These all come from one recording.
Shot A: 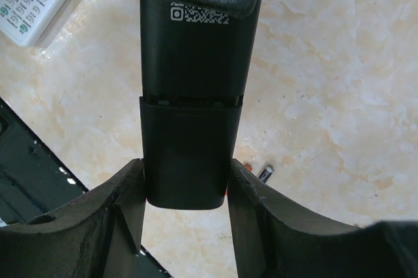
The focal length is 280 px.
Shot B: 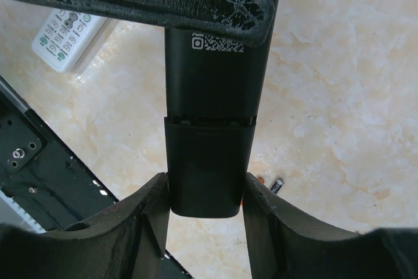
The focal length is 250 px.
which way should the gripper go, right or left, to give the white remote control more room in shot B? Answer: Right.
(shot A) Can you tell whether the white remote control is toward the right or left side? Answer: Left.
